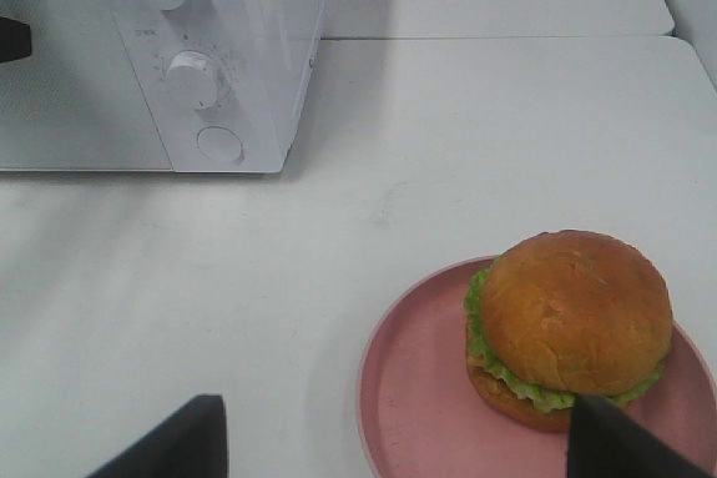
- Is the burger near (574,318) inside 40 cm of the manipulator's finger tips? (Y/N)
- Y
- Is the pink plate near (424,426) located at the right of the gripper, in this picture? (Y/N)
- Y
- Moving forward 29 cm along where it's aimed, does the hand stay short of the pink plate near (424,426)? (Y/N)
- N
